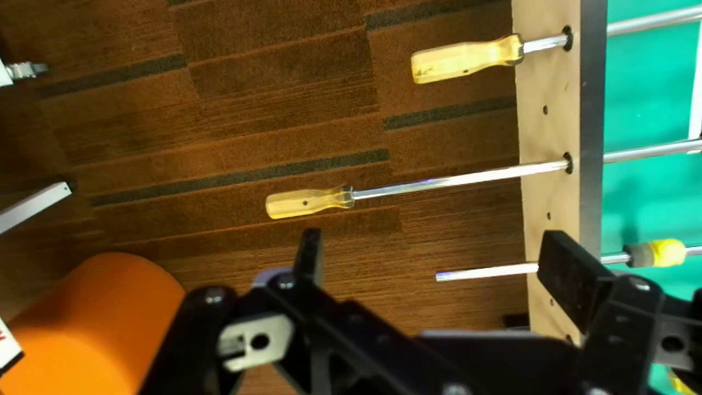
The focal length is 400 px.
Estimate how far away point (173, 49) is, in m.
1.34
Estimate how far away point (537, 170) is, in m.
0.51
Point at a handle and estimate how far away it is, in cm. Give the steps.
Position in the image: (293, 203)
Endpoints: (266, 207), (352, 195)
Apparent span = √((352 − 266)² + (207 − 195)²) = 87 px
Physical span ≈ 12.0 cm
Depth = focal length × physical span ÷ apparent span = 400 × 12.0 ÷ 87 = 55.2 cm
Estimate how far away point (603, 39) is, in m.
0.42
